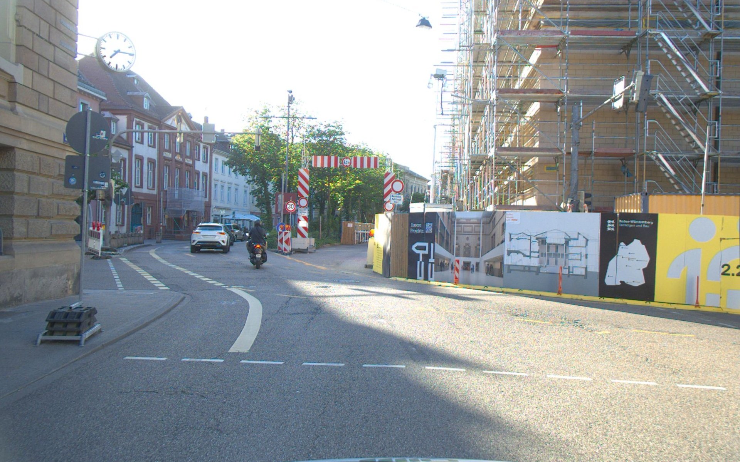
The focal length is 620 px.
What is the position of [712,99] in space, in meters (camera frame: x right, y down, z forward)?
(11.94, -4.33, 22.06)

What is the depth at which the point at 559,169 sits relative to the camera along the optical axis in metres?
23.5

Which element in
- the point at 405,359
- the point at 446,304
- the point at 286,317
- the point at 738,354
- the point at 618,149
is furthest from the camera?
the point at 618,149

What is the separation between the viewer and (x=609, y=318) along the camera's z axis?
11.5m

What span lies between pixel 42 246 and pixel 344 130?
141 feet

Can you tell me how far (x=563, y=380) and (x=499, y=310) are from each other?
5531mm

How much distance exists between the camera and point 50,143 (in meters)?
12.1

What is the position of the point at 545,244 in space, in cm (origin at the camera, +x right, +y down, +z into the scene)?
(435, 43, 1600)

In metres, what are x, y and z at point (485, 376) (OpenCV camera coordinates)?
(1.16, 1.51, 6.59)

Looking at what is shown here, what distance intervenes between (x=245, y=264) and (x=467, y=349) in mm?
16540

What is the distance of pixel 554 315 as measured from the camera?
38.8ft

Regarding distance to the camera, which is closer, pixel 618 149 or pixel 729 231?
pixel 729 231

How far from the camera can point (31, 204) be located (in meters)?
11.4

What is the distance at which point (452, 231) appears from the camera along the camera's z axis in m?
17.9

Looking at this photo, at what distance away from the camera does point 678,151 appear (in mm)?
22091

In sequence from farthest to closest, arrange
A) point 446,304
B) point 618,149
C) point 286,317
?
point 618,149 → point 446,304 → point 286,317

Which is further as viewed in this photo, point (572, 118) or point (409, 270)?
point (572, 118)

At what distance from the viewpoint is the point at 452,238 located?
58.8ft

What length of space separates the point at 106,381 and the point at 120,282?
12077mm

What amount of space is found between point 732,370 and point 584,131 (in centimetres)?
1781

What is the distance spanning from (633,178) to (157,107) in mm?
52732

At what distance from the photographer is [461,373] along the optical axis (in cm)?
663

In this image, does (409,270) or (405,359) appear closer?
(405,359)
